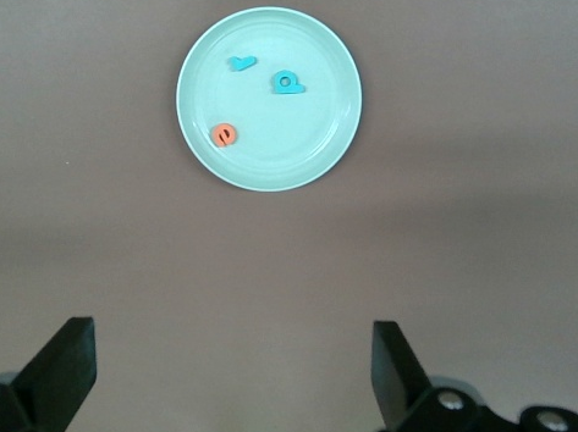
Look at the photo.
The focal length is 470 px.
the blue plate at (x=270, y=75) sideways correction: right 0.6in
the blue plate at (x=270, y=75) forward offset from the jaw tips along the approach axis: 14.6in
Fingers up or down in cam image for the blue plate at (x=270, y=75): up
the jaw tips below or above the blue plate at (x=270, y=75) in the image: below
